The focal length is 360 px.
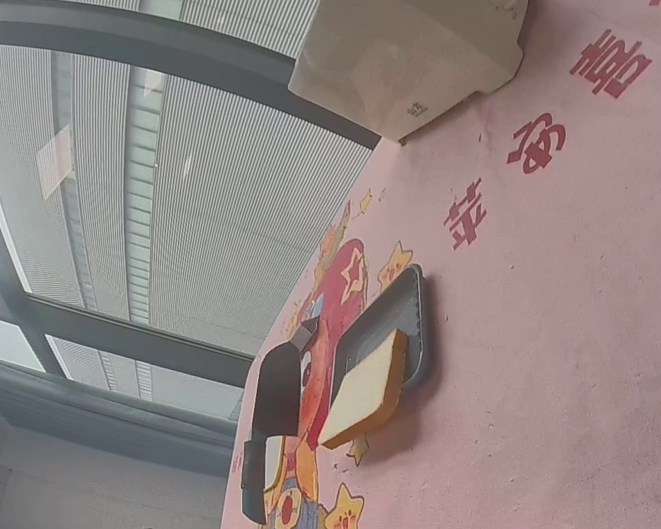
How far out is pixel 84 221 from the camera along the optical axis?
3.950ft

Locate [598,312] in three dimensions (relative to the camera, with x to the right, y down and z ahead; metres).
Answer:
(0.118, 0.015, 0.136)

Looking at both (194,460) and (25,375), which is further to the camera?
(194,460)

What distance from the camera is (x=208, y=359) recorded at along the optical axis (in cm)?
179.9

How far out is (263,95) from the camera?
79.7 cm

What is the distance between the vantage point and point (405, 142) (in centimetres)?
46.1

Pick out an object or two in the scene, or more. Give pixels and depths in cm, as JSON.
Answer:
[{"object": "bread", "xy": [364, 387], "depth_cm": 26.2}]

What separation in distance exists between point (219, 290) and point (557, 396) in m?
1.424

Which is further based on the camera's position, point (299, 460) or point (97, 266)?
point (97, 266)

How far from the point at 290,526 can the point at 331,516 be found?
12.6 cm

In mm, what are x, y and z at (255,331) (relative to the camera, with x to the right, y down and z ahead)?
(-355, 305, 1648)

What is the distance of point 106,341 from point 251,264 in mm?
989

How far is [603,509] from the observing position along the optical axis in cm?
9.2

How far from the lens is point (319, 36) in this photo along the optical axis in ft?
1.016

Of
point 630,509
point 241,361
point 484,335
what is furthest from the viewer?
point 241,361

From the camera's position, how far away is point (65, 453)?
2847 millimetres

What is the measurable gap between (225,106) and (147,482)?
3780 millimetres

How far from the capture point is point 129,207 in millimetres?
1154
